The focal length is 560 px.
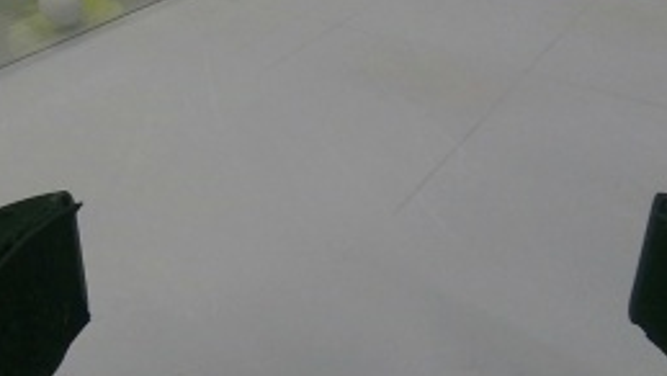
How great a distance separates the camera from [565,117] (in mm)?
261

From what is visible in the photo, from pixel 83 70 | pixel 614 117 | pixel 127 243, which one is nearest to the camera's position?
pixel 127 243

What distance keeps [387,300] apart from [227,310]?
0.05m

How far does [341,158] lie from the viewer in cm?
24.1

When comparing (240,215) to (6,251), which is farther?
(240,215)

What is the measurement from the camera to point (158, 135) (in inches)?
10.17

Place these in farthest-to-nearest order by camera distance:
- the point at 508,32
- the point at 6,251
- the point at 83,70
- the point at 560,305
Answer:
1. the point at 508,32
2. the point at 83,70
3. the point at 560,305
4. the point at 6,251

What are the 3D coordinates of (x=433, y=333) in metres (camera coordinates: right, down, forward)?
(0.030, 0.044, 0.170)

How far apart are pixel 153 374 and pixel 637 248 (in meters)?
0.17

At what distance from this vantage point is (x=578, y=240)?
7.87 inches

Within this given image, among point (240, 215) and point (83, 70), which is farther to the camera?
point (83, 70)

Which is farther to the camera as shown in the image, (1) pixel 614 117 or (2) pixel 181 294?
(1) pixel 614 117

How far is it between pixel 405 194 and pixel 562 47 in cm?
15.9

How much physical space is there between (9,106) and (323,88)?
163mm

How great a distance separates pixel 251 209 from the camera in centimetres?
21.6

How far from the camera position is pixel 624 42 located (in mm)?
320

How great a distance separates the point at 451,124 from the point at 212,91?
122mm

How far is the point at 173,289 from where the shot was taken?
0.18 m

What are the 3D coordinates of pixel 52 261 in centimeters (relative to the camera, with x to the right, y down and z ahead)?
(-4.0, 1.1, 7.8)

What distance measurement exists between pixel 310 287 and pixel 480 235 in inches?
2.54

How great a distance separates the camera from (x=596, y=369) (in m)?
0.16

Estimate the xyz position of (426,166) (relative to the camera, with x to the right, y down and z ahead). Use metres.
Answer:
(0.038, -0.009, 0.235)

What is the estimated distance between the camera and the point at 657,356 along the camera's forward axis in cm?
16.3
